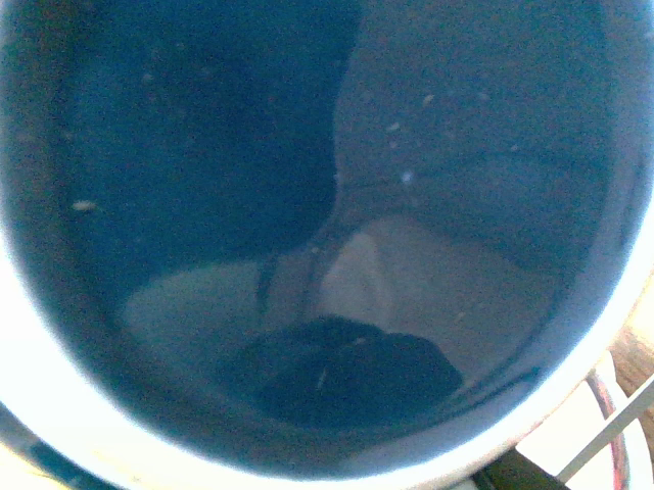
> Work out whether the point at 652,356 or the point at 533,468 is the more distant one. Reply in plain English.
It would be the point at 652,356.
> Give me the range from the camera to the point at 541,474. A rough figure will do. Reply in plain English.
I'd estimate 5 cm.
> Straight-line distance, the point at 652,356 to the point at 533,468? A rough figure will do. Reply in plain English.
My estimate is 31 cm.
